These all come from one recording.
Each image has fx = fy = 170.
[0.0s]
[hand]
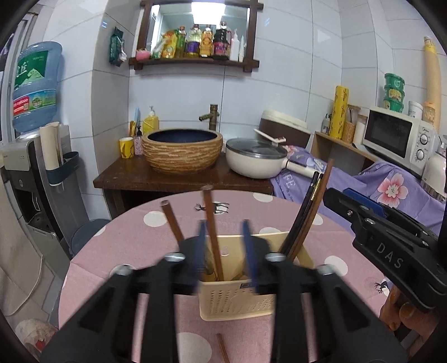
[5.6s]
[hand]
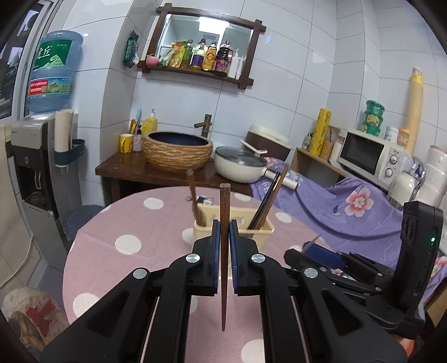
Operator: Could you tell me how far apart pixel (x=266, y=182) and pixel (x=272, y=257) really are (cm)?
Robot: Measured point to point, pixel (x=266, y=182) and pixel (x=272, y=257) are 49.2 cm apart.
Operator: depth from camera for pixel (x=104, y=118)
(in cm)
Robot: In camera coordinates, pixel (x=104, y=118) has a depth of 65.8 cm.
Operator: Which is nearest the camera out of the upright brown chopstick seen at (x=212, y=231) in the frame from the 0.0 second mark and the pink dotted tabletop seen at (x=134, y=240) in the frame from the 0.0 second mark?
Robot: In the depth comparison of the upright brown chopstick seen at (x=212, y=231) in the frame from the 0.0 second mark and the pink dotted tabletop seen at (x=134, y=240) in the frame from the 0.0 second mark, the closer one is the upright brown chopstick.
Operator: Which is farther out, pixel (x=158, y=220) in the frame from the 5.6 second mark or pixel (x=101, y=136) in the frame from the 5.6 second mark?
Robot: Of pixel (x=158, y=220) in the frame from the 5.6 second mark and pixel (x=101, y=136) in the frame from the 5.6 second mark, the one sitting further away is pixel (x=101, y=136) in the frame from the 5.6 second mark.
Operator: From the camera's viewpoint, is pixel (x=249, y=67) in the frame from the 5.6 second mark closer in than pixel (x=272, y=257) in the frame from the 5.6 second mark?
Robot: no
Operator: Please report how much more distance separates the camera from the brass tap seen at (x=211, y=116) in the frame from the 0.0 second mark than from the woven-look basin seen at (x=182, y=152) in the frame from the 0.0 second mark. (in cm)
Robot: The range offset of the brass tap seen at (x=211, y=116) in the frame from the 0.0 second mark beyond the woven-look basin seen at (x=182, y=152) in the frame from the 0.0 second mark is 27.1 cm.
